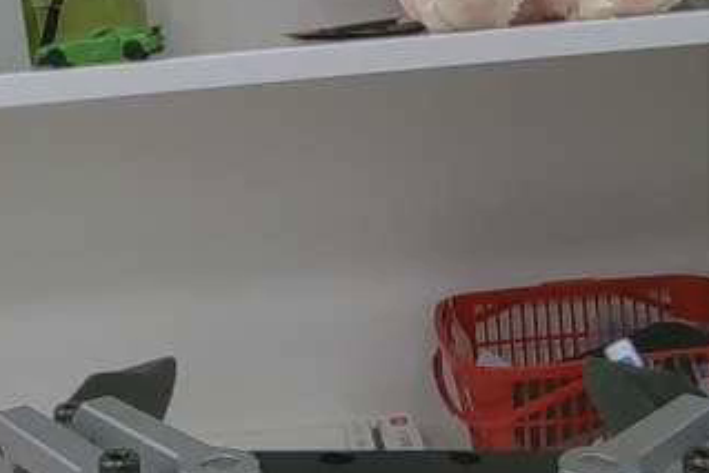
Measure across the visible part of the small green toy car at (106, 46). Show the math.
Physical span ~ 7.9 cm
Edges: (37, 53), (164, 41)
Apparent span = sqrt((164 - 37)**2 + (53 - 41)**2) = 128 px
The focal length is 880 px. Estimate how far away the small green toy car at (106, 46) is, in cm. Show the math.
Depth = focal length * physical span / apparent span = 880 * 7.9 / 128 = 54.3 cm
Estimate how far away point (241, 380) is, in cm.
77.7
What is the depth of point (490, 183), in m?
0.748
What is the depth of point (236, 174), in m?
0.745
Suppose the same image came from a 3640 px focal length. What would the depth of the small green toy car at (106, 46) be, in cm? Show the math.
Depth = focal length * physical span / apparent span = 3640 * 7.9 / 128 = 224.7 cm
